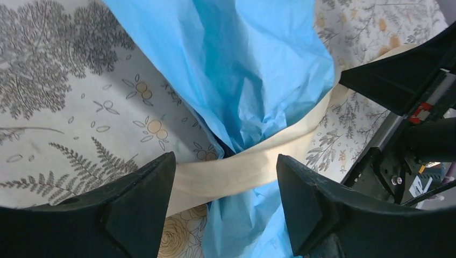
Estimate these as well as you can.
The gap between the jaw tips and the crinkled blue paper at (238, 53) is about 7 cm.
